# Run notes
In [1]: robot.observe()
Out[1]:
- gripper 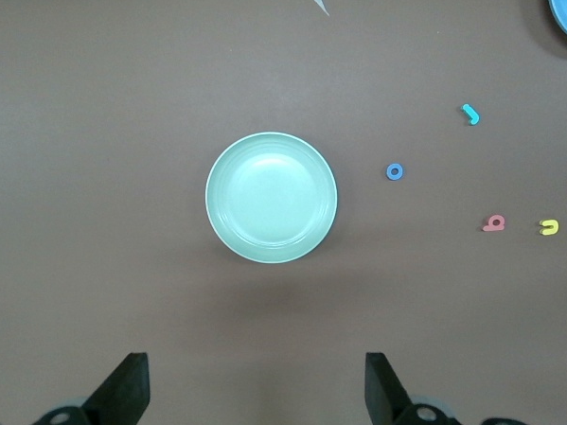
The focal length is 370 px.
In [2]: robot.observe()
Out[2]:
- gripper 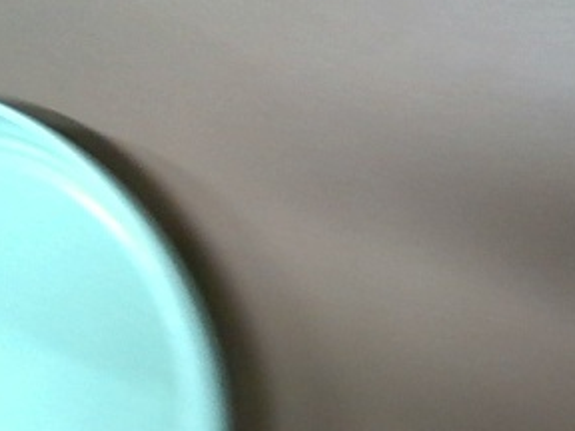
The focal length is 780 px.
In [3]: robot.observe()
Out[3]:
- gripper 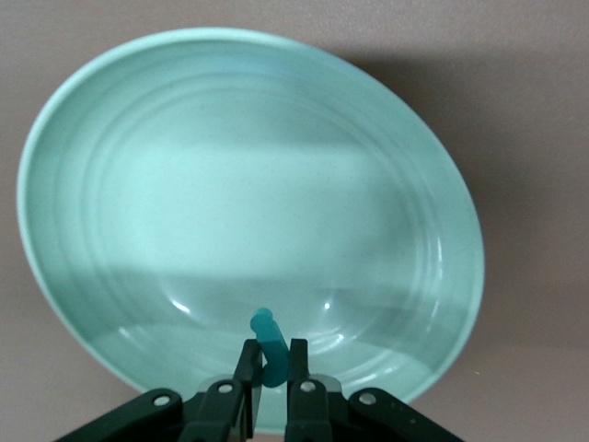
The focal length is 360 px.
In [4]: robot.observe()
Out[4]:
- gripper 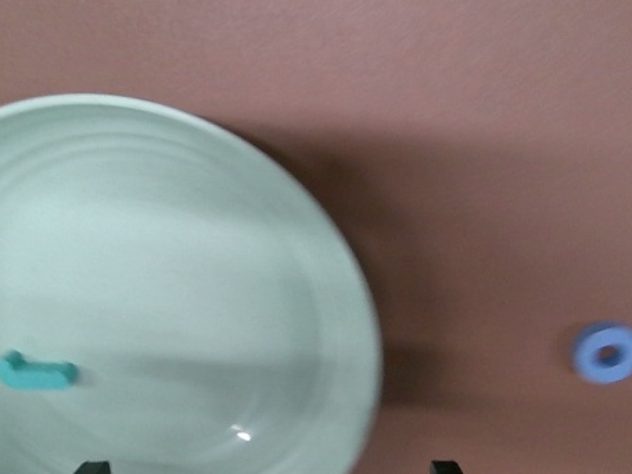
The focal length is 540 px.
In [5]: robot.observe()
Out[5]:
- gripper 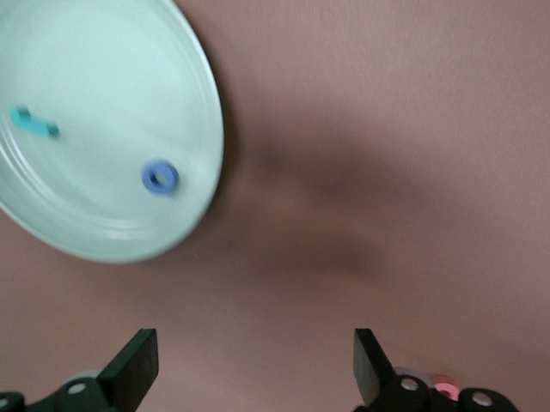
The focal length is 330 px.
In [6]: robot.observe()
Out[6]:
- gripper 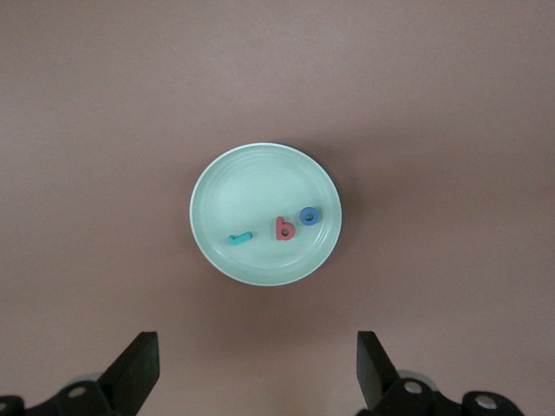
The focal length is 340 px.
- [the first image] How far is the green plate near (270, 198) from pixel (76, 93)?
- My estimate is 0.336m.
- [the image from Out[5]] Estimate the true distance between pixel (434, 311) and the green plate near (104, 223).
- Looks like 0.257m.
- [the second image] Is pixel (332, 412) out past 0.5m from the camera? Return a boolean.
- false
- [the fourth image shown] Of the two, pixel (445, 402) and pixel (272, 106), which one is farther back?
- I'd go with pixel (445, 402).
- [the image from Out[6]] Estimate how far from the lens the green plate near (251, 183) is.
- Roughly 0.445m.
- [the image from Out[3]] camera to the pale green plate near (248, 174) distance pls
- The pale green plate near (248, 174) sits about 0.154m away.
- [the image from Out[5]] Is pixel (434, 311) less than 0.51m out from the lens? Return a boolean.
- true
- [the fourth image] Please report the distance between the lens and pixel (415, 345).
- Estimated at 0.222m.
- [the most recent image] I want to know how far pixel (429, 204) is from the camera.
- Pixel (429, 204) sits about 0.453m away.
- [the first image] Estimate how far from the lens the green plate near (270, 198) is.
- I'd say 0.572m.
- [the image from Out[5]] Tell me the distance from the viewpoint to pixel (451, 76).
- Roughly 0.192m from the viewpoint.
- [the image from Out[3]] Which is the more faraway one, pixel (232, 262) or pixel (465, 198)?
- Pixel (232, 262), by depth.
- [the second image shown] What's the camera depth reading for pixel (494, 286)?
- Depth: 0.215m.
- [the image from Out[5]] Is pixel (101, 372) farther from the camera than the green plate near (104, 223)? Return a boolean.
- false
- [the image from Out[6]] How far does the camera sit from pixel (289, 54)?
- Close to 0.399m.
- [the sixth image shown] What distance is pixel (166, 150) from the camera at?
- Its depth is about 0.436m.
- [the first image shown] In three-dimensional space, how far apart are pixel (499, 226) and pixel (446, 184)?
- Approximately 0.109m.
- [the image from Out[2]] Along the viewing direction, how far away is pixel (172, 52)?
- It's roughly 0.246m from the lens.
